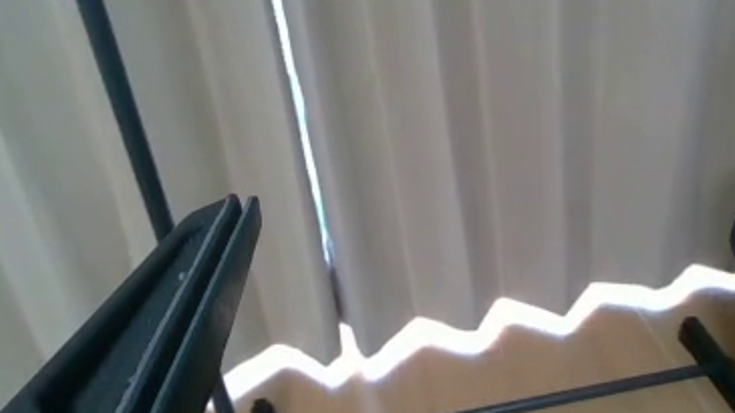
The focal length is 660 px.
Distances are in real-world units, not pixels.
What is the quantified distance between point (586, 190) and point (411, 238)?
0.295 m

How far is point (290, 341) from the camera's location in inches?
45.32

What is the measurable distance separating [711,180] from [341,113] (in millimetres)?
611

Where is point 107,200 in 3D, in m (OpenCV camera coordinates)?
(-0.378, -0.008, 1.015)

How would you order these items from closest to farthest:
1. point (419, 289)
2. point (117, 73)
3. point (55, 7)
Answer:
point (117, 73)
point (55, 7)
point (419, 289)

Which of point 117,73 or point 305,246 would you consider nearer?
point 117,73

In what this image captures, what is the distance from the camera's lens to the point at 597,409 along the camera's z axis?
95.6 cm

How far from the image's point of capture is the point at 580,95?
0.942 metres

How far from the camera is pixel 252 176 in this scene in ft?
3.298

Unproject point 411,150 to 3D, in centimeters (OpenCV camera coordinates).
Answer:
(6.8, -8.4, 98.1)

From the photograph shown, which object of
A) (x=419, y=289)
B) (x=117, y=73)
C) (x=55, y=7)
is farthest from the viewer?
(x=419, y=289)

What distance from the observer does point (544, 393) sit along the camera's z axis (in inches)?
39.60

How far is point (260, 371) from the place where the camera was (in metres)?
1.159

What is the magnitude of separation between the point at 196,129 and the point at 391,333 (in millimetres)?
463

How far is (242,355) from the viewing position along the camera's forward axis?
115.9 centimetres

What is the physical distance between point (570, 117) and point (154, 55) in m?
0.584

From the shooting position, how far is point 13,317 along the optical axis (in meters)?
1.103

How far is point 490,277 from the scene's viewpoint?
3.620 feet

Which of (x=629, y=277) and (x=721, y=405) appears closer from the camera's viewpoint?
(x=721, y=405)

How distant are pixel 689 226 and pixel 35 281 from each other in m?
1.057

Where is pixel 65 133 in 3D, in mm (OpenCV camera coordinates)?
(-411, -99, 959)

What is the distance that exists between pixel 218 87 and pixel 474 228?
1.428ft
